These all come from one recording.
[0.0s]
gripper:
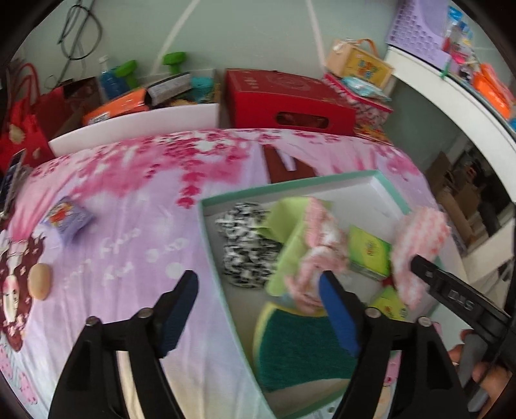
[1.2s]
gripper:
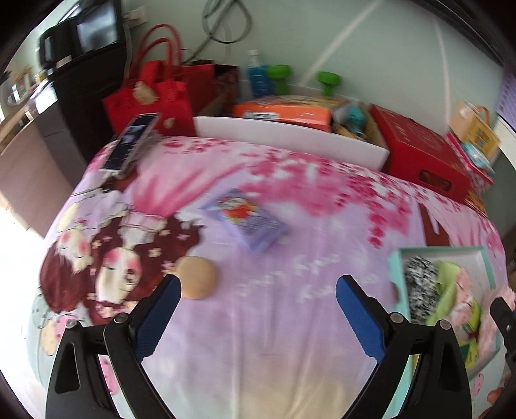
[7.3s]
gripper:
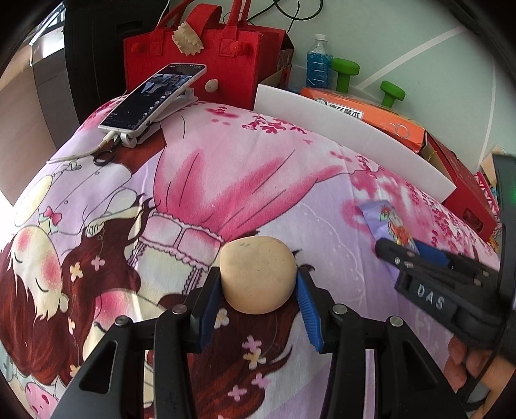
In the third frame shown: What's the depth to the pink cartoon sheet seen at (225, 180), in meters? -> 0.168 metres.
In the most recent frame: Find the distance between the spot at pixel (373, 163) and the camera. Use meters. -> 0.241 metres.
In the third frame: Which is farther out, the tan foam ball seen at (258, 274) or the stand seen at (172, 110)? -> The stand.
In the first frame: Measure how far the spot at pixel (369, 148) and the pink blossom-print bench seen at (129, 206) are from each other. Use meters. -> 0.462 metres.
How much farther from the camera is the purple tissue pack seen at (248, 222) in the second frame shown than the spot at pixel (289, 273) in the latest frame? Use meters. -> 0.125 metres.
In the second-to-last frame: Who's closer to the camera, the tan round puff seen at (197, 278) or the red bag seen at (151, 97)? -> The tan round puff.
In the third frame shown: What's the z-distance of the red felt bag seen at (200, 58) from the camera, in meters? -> 0.237 metres.
